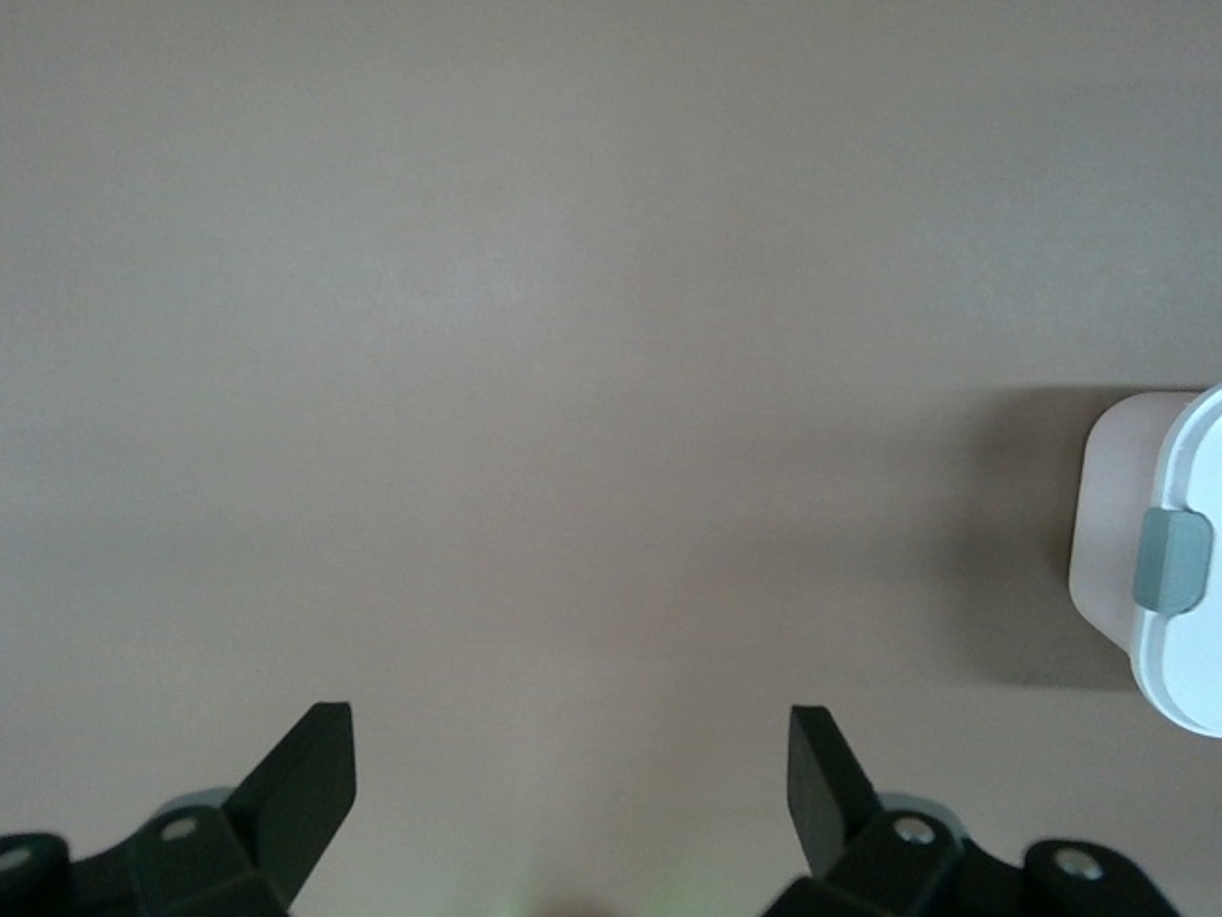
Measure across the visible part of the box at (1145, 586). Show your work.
Physical span: about 21.3 cm
Edges: (1145, 394), (1145, 696)
Apparent span = 696 - 394 = 302 px
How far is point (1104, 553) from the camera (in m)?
0.541
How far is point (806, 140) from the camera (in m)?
0.575
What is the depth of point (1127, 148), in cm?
56.2
